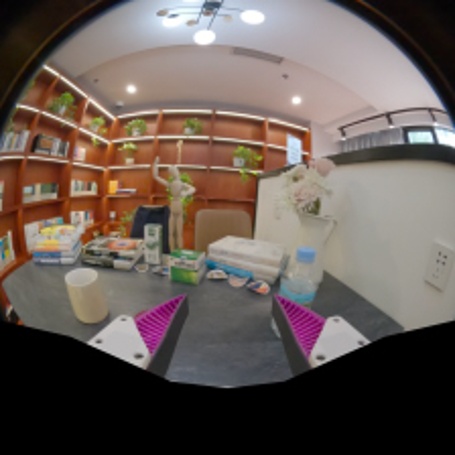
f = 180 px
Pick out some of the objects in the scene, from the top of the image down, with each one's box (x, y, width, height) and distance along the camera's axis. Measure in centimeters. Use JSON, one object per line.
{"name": "green potted plant", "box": [124, 118, 22, 18], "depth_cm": 198.8}
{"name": "green potted plant", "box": [183, 118, 18, 18], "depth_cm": 215.5}
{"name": "green potted plant", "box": [118, 142, 20, 23], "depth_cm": 207.4}
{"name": "green potted plant", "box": [234, 146, 28, 37], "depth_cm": 227.1}
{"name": "wooden mannequin figure", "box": [152, 156, 43, 96], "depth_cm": 52.1}
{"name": "white flower vase", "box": [234, 156, 10, 13], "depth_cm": 227.1}
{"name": "beige chair", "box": [195, 209, 57, 45], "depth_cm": 117.0}
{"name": "green potted plant", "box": [118, 209, 18, 29], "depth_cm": 223.5}
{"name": "white flower vase", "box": [295, 213, 40, 71], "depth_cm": 45.3}
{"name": "green and white box", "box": [144, 223, 18, 41], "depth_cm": 54.0}
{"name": "book", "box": [207, 236, 79, 32], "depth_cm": 51.6}
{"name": "book", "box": [83, 238, 61, 20], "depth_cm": 51.7}
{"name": "clear plastic water bottle", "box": [272, 246, 45, 91], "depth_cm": 25.1}
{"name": "green and white box", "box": [169, 250, 36, 20], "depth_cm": 45.2}

